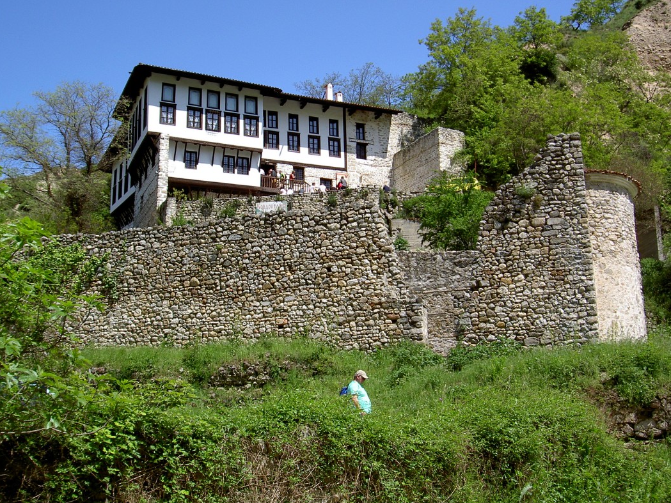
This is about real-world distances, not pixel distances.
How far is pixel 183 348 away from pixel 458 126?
27215mm

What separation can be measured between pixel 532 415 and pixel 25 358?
7.67 metres

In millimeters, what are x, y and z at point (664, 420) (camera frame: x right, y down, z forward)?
(5976, 3075, 11876)

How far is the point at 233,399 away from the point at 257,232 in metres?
6.28

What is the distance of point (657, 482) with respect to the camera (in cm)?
1011

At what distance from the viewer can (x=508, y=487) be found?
32.8 ft

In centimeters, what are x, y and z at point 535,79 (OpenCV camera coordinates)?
(1387, -1196, 4522)

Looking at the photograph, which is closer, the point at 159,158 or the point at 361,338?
the point at 361,338

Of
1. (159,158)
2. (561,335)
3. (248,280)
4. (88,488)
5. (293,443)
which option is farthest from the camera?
(159,158)

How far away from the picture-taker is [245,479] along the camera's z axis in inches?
344

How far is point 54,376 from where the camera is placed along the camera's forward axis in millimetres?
7017

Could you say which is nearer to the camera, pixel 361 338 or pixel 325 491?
pixel 325 491

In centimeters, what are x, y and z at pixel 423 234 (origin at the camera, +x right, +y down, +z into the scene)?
(339, -64, 2502)

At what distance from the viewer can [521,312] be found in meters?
16.4

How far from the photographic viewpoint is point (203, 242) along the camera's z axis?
19938 millimetres

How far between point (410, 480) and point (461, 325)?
795 centimetres

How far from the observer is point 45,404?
7.38 meters

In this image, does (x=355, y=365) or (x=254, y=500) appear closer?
(x=254, y=500)

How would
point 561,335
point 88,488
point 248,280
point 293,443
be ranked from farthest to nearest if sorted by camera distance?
point 248,280 > point 561,335 > point 293,443 > point 88,488

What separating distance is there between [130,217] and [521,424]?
31.4m

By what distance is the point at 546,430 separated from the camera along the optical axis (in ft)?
34.6

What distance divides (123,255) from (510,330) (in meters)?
12.1

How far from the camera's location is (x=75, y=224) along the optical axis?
32955mm
